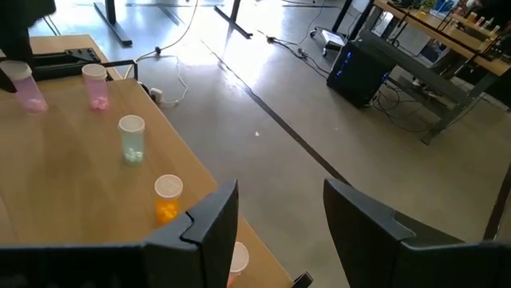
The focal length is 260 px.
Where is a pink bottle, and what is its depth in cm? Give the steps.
Pixel: (17, 69)
Edge pixels: (11, 61), (40, 112)
Size in the image = sqrt((40 - 11)^2 + (112 - 61)^2) = 59 px
Real size ≈ 6.5 cm
Depth = focal length * real size / size in the image = 260 * 6.5 / 59 = 28.6 cm
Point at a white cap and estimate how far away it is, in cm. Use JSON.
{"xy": [93, 70], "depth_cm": 32.4}
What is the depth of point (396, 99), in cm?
292.9
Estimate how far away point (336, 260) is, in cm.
143.0
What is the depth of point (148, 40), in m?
2.370
